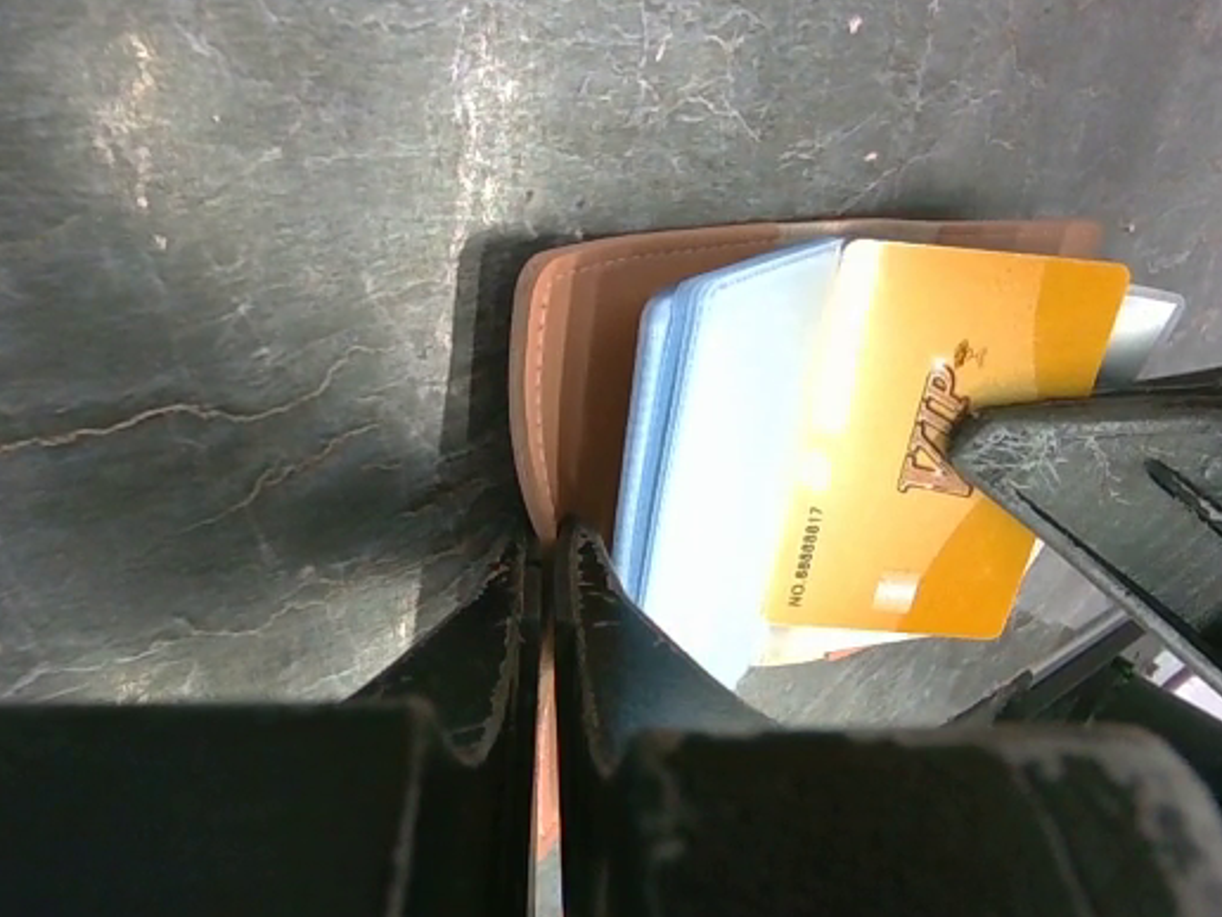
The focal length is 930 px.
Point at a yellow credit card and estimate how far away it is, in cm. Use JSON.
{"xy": [938, 330], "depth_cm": 17.2}
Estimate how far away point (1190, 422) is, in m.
0.17
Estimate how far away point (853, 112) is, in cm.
16.3
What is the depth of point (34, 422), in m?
0.10
